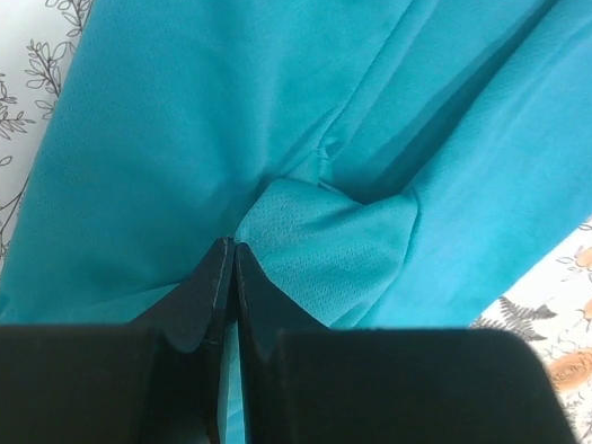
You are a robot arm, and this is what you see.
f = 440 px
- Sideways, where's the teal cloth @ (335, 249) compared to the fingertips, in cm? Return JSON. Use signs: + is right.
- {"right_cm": 3.8}
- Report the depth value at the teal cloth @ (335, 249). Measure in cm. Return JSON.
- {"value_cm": 16.2}
